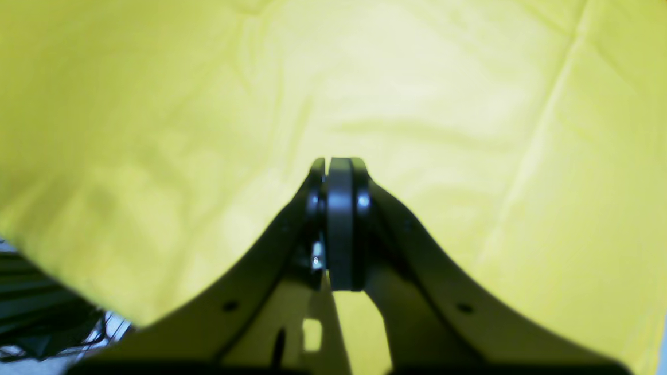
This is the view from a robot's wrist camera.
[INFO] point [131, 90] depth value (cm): 19.9
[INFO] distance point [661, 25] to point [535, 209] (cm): 34.6
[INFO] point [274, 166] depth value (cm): 21.4
